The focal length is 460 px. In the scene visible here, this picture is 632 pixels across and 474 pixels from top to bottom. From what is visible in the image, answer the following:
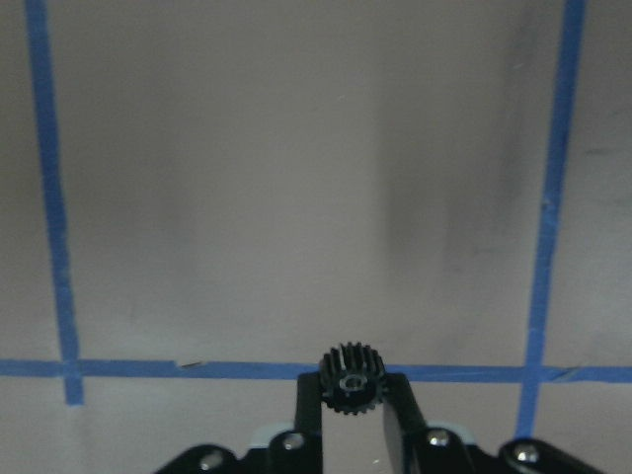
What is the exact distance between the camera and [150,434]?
0.253m

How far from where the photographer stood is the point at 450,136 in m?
0.220

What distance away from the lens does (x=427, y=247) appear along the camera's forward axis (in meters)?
0.233

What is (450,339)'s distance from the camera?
0.244m

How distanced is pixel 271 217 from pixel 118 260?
3.15 inches

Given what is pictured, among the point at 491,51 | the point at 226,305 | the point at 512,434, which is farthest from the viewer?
the point at 512,434

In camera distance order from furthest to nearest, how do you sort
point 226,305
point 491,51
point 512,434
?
point 512,434 → point 226,305 → point 491,51

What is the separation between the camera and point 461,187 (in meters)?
0.226

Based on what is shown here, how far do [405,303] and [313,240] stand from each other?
5.9 cm

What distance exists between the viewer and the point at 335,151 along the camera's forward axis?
0.221 metres

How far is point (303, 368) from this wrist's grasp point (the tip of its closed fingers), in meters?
0.089

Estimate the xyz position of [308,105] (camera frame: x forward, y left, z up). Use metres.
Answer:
(0.216, 0.004, 0.062)

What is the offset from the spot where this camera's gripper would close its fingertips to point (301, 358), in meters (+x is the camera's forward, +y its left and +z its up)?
(0.084, 0.020, -0.007)

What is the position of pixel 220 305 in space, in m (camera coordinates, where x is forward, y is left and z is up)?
(0.237, 0.050, -0.035)

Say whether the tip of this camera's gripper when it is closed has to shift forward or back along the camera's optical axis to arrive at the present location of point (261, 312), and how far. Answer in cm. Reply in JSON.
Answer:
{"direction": "forward", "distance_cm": 7.8}

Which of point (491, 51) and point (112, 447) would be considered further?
point (112, 447)

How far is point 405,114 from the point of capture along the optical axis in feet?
0.714

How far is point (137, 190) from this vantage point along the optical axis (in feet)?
0.731

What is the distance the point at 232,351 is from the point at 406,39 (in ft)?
0.578

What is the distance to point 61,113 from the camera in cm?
21.4

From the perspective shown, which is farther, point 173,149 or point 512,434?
point 512,434

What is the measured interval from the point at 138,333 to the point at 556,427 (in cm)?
23.5

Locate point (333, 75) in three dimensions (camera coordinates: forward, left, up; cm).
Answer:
(21.3, -0.7, 7.5)

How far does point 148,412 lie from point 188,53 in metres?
0.186

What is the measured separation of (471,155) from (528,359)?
11.6 centimetres

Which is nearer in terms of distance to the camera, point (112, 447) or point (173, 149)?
point (173, 149)

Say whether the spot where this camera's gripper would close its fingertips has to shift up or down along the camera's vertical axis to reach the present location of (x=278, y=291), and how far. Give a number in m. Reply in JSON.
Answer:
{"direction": "up", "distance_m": 0.029}
